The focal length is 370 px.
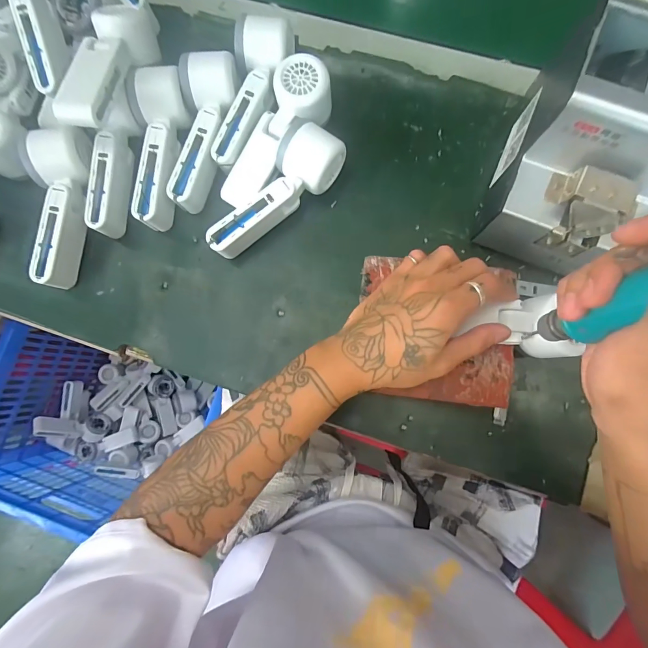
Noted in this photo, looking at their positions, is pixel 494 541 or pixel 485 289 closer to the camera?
pixel 485 289

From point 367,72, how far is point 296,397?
37.1cm

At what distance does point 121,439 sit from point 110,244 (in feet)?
2.462

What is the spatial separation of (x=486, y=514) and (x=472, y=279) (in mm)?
375

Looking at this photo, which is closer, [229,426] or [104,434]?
[229,426]

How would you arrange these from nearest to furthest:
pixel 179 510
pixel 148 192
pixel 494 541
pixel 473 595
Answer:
1. pixel 179 510
2. pixel 473 595
3. pixel 148 192
4. pixel 494 541

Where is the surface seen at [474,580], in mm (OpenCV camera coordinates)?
(143, 244, 352)

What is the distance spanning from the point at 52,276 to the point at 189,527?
28.7cm

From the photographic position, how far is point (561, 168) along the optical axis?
321mm

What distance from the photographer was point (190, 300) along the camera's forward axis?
40.0 centimetres

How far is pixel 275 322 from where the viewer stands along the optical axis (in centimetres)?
39.5

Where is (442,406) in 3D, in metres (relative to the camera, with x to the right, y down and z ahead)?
(0.120, 0.083, 0.374)

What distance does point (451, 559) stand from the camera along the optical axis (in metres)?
0.377

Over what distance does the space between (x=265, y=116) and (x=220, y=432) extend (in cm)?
32.0

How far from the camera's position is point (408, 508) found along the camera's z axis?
1.583 feet

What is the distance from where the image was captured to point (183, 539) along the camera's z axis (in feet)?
0.917

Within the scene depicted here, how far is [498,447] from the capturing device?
370 millimetres

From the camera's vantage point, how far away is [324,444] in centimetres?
56.9

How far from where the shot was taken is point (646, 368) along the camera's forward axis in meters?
0.185

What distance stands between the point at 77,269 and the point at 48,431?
0.691m

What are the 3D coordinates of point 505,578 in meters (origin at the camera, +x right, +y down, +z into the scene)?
(0.220, 0.308, 0.447)

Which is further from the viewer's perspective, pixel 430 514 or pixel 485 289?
pixel 430 514

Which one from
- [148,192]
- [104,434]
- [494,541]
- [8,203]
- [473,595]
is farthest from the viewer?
[104,434]
